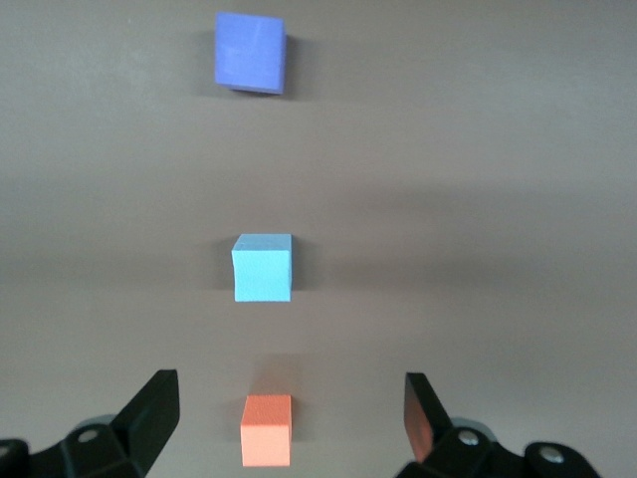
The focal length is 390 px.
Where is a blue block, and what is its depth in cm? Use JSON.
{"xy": [263, 267], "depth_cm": 38.5}
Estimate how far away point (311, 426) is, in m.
0.550
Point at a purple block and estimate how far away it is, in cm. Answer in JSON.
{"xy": [251, 52], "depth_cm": 35.3}
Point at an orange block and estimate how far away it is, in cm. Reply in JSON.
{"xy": [266, 429], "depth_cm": 47.8}
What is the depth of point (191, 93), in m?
0.415
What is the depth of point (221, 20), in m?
0.344
